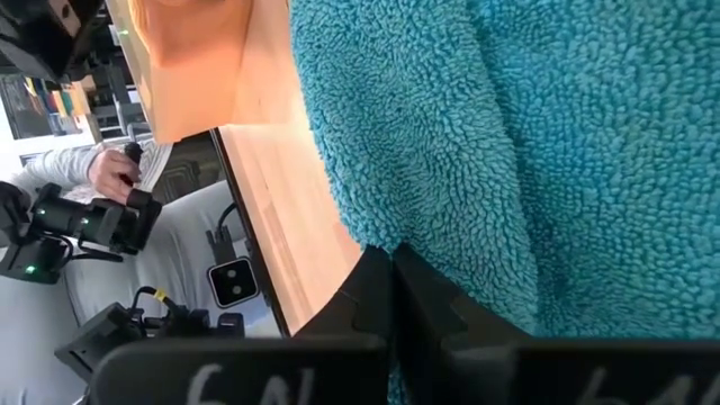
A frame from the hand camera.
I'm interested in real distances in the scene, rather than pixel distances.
How far is point (89, 120) away from point (412, 163)?
=> Approx. 271 centimeters
need distance point (432, 177) to point (326, 86)
=> Approx. 4 centimeters
What's the camera depth reading for point (218, 267)?
=> Approx. 38 centimeters
Quick one: depth of point (89, 120)?
=> Approx. 220 centimeters
